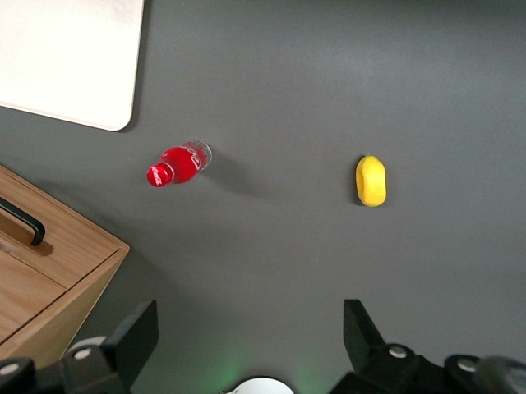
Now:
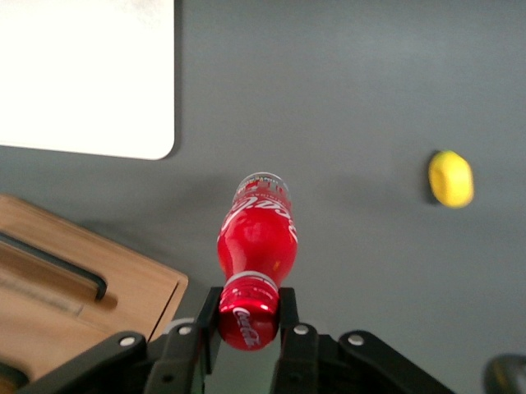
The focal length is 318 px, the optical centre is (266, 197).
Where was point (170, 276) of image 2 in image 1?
[112, 242]
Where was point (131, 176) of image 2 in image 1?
[88, 144]
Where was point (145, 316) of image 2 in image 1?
[76, 267]
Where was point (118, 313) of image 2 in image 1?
[50, 259]
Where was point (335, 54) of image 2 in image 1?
[279, 59]
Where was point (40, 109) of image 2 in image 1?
[14, 72]
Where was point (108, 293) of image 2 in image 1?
[44, 242]
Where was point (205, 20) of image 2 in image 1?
[170, 16]
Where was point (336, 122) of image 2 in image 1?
[276, 119]
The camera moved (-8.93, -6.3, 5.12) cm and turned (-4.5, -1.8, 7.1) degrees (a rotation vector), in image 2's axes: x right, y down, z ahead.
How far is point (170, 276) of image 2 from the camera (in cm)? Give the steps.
Match in image 1: (112, 242)
Lens distortion: small
Without the rotation = (112, 242) rotated by (4.5, 1.8, -7.1) degrees = (131, 234)
Parallax in y = 234 - 276 = -42 px
Pixels from centre = 234 - 197 = 37 px
Depth = (focal length * move down - pixels from centre * move ahead) / parallax = (318 * (-6.3) - 37 * 5.12) / (-42) = (-2003.4 - 189.44) / (-42) = -2192.84 / (-42) = 52.2 cm
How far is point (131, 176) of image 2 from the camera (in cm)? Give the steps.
Match in image 1: (88, 144)
Lens distortion: small
Without the rotation = (88, 144) rotated by (4.5, 1.8, -7.1) degrees = (92, 141)
Parallax in x = 92 - 131 = -39 px
Pixels from centre = 92 - 266 = -174 px
Depth = (focal length * move right - pixels from centre * move ahead) / parallax = (318 * (-8.93) - (-174) * 5.12) / (-39) = (-2839.74 - (-890.88)) / (-39) = -1948.86 / (-39) = 50.0 cm
